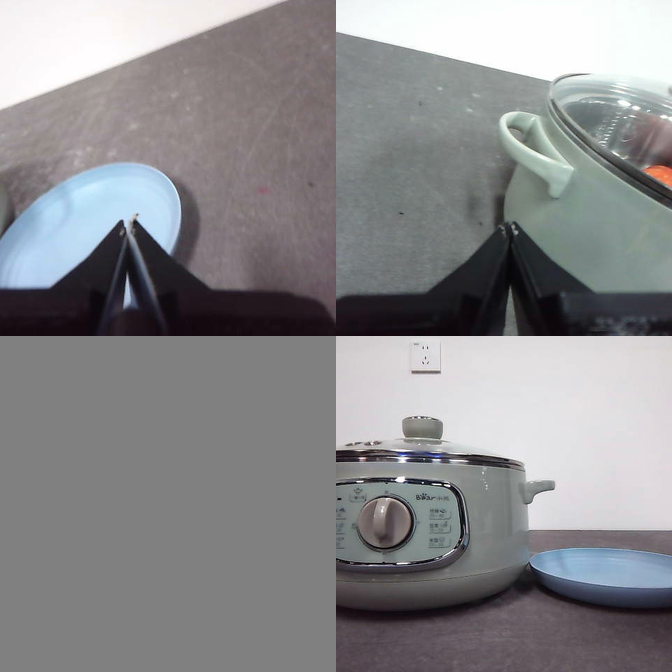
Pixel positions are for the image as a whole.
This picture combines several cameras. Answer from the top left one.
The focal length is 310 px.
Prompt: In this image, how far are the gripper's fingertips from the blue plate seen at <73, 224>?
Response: It's 22.2 cm.

